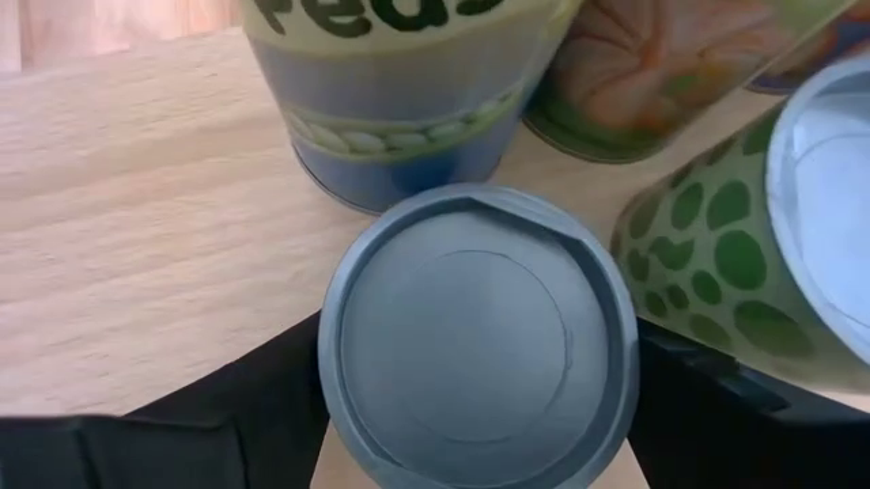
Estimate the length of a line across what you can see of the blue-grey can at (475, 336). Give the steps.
Physical span: about 6.2 cm
Endpoints: (320, 336), (636, 336)
Span in the image = 636 - 320 = 316 px
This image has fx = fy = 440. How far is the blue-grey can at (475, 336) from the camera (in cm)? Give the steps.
Depth = focal length * physical span / span in the image = 440 * 6.2 / 316 = 8.6 cm
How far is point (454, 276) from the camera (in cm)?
9.4
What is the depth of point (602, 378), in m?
0.09
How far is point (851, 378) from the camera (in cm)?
7.9
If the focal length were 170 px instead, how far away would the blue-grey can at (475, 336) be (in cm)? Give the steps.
Depth = focal length * physical span / span in the image = 170 * 6.2 / 316 = 3.3 cm
